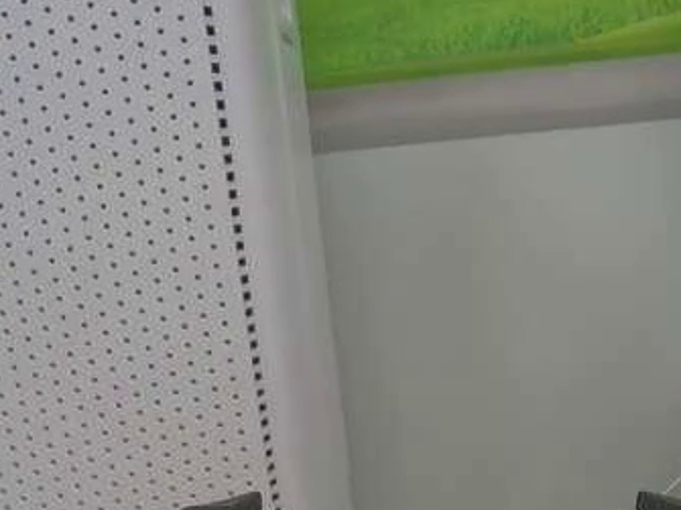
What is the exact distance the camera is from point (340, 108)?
3.691 feet

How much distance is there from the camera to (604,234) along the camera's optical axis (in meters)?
1.110

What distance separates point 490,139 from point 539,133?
67mm

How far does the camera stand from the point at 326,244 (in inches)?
45.49

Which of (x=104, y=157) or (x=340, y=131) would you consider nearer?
(x=104, y=157)

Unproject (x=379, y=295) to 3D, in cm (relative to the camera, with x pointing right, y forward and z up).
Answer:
(5.7, 116.3, -6.0)

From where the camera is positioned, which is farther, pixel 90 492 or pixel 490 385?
pixel 490 385

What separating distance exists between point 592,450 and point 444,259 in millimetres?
368

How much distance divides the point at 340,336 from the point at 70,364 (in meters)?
0.531

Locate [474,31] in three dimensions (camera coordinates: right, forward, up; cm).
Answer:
(18.1, 108.8, 29.7)

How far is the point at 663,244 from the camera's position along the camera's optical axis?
110.1 cm

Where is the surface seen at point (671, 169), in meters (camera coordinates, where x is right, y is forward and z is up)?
(0.457, 1.084, 0.118)

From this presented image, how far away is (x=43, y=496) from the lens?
0.722 m

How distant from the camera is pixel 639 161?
1088 millimetres

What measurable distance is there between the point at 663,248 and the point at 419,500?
52.4 cm

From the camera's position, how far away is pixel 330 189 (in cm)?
113.7

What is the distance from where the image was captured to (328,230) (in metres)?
1.151

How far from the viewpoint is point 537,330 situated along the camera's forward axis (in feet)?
3.749

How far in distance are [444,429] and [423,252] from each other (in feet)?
0.889

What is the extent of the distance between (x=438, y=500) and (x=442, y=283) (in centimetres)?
34.3
